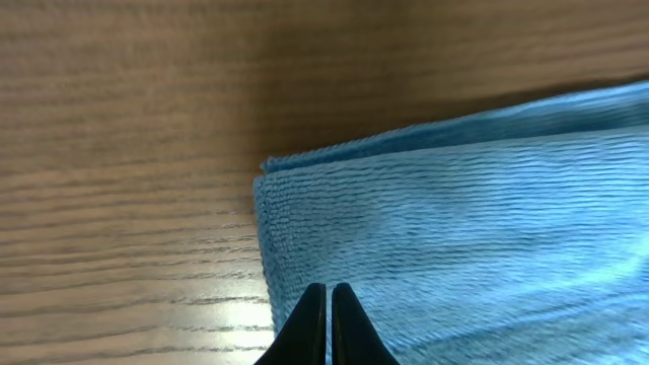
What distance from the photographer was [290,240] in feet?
0.395

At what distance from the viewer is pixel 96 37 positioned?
125 mm

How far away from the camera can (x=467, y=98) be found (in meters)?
0.134

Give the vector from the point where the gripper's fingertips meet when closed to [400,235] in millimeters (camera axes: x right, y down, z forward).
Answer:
(28, -15, 25)

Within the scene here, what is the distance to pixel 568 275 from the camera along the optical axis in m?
0.129

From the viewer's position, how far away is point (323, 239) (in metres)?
0.120

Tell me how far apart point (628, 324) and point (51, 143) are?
0.804 feet

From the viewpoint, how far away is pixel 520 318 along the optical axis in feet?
0.435

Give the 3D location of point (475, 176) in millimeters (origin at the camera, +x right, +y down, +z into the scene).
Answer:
(53, -2, 116)

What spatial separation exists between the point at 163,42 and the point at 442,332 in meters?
0.158

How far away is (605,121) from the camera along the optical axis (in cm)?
13.3

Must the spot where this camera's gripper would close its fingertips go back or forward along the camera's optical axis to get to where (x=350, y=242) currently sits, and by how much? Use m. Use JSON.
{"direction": "forward", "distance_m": 0.025}

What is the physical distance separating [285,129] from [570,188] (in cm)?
11.0

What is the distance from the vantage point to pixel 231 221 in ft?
0.445

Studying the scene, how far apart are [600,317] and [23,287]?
23.8 centimetres

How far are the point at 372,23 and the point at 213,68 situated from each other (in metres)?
0.065

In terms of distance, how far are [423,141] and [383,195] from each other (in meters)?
0.029

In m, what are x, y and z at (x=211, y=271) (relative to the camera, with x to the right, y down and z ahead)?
(-0.048, 0.037, 0.138)

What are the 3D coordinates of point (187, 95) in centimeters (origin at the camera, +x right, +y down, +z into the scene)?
(-5.5, -3.4, 12.9)

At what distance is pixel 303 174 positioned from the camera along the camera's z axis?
118 mm

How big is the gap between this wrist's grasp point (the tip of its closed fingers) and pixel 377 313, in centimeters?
4.3

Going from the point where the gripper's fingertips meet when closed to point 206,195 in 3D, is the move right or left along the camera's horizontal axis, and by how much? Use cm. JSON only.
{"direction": "left", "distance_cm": 4.8}
